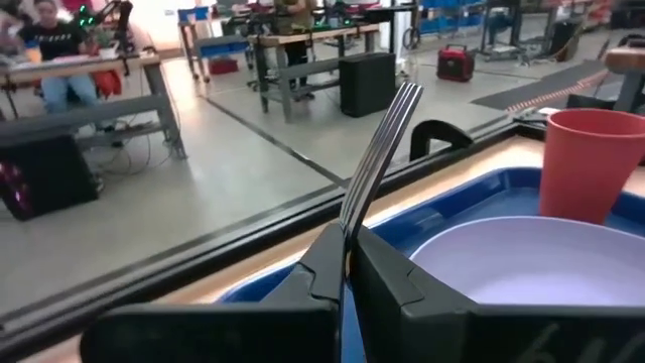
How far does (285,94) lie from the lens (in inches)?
122.75

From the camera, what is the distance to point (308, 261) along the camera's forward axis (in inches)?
3.06

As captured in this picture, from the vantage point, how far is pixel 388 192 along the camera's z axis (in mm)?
415

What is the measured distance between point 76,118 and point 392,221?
2.836 m

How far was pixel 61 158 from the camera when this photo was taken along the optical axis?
86.73 inches

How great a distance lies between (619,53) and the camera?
1148mm

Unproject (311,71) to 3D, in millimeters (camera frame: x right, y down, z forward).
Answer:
(-125, -1114, 3211)

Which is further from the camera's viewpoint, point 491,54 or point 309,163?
point 491,54

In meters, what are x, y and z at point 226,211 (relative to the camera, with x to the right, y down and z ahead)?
(-0.605, 0.165, 2.009)

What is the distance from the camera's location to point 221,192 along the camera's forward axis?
2.228 m

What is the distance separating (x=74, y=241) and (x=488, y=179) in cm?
226.5

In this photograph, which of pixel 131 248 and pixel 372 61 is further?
pixel 372 61

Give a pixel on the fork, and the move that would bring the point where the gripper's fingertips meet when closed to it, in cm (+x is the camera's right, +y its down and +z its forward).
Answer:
[381, 136], offset (0.8, -3.4, -0.5)

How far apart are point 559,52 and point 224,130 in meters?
4.319

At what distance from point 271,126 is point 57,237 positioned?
1.897m

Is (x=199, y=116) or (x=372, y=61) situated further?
(x=199, y=116)

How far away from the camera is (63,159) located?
221.1 cm

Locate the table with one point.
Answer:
(71, 68)

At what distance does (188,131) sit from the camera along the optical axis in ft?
11.362
